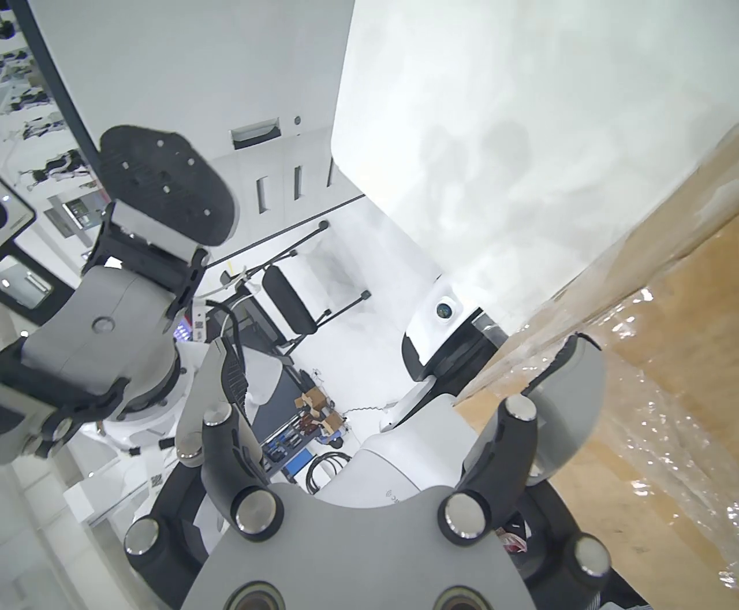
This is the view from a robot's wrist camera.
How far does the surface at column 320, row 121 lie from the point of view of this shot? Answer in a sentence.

The surface at column 320, row 121 sits 697 millimeters from the camera.

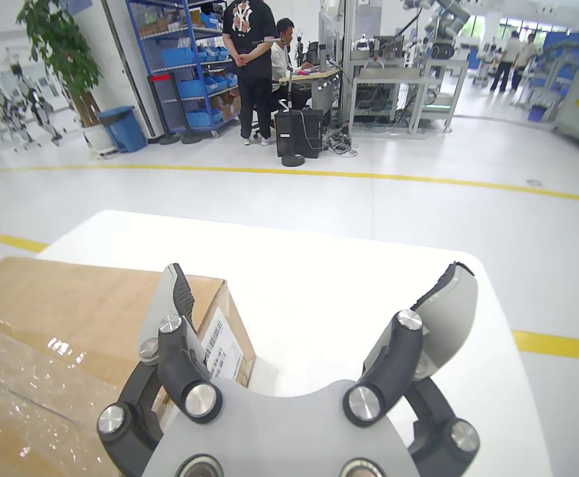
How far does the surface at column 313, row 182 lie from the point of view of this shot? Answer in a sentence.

The surface at column 313, row 182 sits 1910 millimeters from the camera.

